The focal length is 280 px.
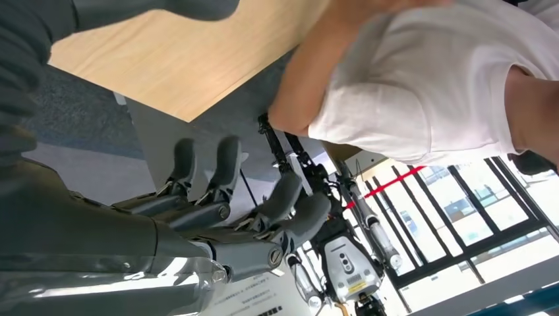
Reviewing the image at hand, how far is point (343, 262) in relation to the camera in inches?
78.75

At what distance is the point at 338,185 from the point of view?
2.631 metres

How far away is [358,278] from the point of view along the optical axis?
1.927 meters

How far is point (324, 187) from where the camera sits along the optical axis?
102.48 inches

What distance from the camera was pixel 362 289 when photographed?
190.4 centimetres
